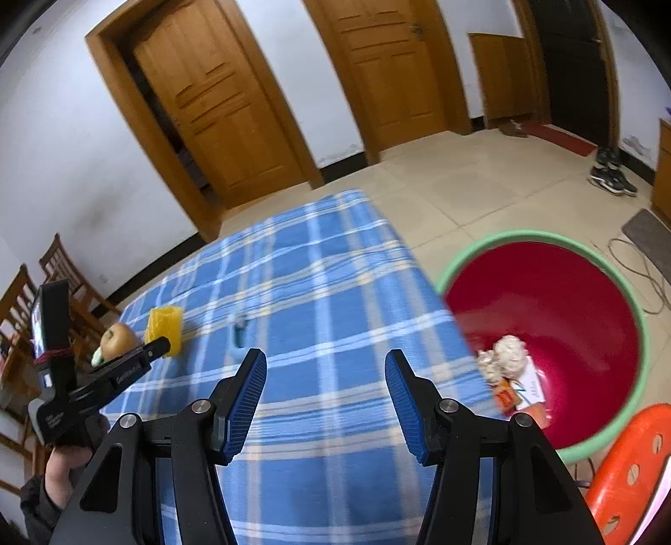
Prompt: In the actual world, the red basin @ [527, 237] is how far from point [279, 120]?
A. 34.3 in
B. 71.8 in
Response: B.

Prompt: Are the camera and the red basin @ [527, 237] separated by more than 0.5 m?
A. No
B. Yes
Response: A.

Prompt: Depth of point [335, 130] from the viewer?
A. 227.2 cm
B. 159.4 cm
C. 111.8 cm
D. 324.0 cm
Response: B.

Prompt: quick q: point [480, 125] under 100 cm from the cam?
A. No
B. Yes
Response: A.

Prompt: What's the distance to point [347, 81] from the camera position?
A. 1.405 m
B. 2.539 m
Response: A.

